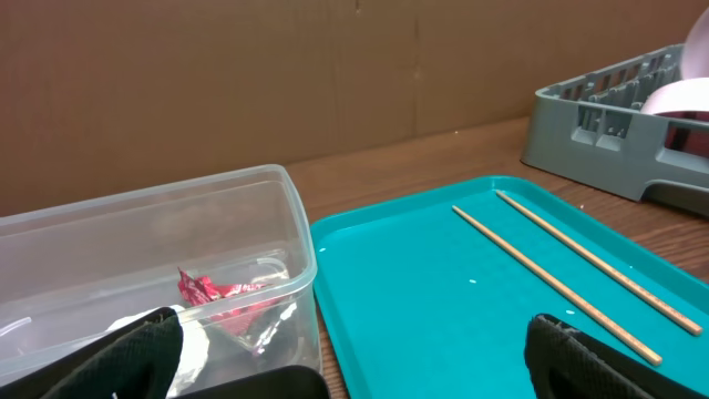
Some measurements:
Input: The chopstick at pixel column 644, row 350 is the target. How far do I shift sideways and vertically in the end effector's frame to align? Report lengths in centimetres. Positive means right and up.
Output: [+21.2, -14.0]
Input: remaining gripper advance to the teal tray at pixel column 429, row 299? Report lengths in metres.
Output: 0.183
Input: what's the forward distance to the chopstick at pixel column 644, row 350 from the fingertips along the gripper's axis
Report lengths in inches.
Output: 4.5
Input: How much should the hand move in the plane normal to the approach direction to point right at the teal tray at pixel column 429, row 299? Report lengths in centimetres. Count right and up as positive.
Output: [+6.8, -15.1]
